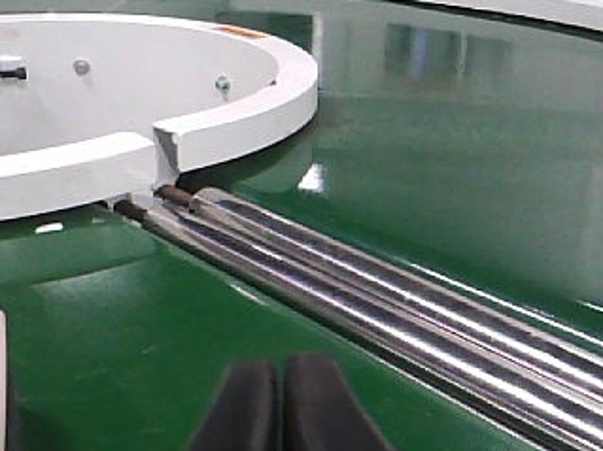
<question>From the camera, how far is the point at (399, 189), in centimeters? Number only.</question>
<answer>70.3</answer>
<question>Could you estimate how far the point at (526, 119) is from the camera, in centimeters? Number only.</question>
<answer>88.0</answer>
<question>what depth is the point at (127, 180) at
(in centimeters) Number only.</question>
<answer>65.9</answer>
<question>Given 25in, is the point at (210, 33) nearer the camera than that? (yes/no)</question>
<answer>no</answer>
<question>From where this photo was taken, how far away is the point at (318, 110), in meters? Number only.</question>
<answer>0.908</answer>
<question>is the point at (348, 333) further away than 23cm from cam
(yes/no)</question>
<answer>yes</answer>
